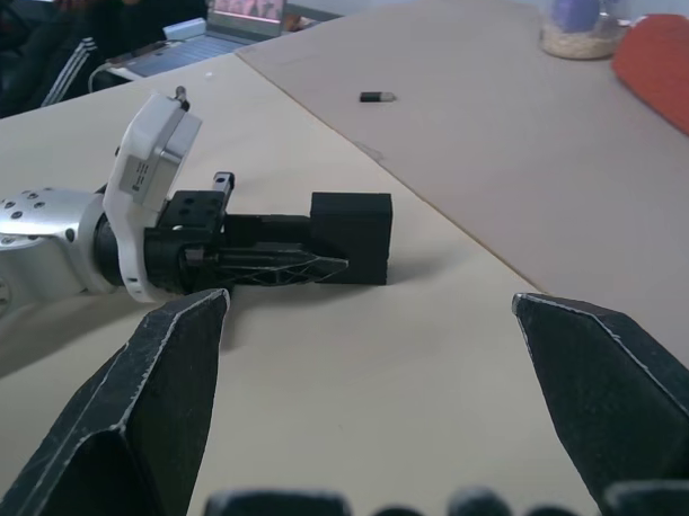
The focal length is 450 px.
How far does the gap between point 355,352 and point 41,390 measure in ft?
0.55

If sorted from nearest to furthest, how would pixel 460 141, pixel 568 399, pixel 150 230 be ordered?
pixel 568 399 < pixel 150 230 < pixel 460 141

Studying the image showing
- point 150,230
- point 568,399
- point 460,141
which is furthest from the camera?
point 460,141

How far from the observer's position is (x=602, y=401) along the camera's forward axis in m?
0.07

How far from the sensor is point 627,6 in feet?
1.51

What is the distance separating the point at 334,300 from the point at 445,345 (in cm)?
6.7

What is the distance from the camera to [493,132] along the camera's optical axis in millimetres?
381

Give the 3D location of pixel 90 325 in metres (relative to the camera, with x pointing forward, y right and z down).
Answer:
(0.259, -0.150, 0.040)

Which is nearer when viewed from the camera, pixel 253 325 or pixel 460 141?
pixel 253 325

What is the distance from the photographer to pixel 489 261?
0.27 m

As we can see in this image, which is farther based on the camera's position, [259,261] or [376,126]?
[376,126]

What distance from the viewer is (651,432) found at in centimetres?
6.3

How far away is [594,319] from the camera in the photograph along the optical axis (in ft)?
0.25

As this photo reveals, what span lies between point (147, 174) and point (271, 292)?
97 millimetres

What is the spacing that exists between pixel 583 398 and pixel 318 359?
0.17 m

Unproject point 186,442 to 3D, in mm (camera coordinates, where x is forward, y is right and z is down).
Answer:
(73, -26, 30)

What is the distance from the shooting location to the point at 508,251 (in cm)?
27.8

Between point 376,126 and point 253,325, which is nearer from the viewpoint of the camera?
point 253,325

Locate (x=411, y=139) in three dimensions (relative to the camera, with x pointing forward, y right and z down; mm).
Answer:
(383, 57, -102)

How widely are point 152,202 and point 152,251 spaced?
0.03m

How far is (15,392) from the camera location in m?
0.23

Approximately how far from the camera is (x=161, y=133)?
0.667ft

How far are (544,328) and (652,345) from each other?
23 millimetres
